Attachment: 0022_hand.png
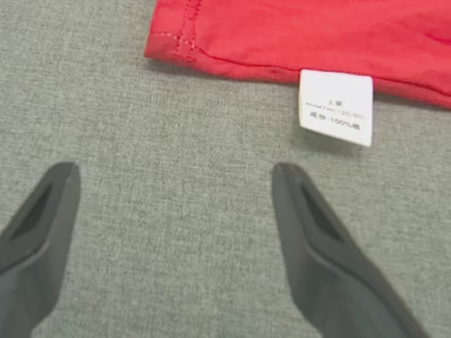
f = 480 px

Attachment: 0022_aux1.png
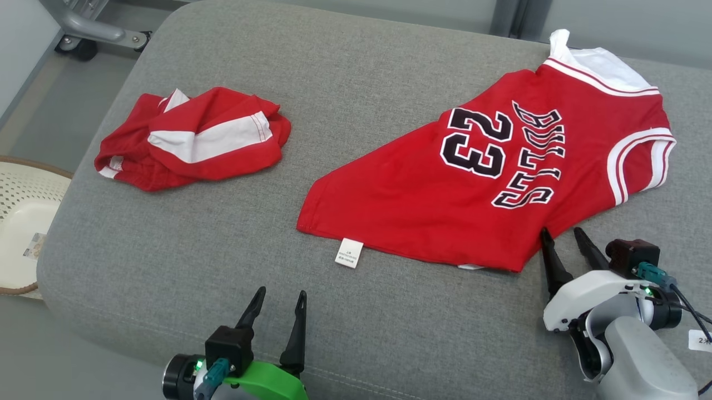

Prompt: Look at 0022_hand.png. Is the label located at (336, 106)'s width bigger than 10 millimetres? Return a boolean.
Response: true

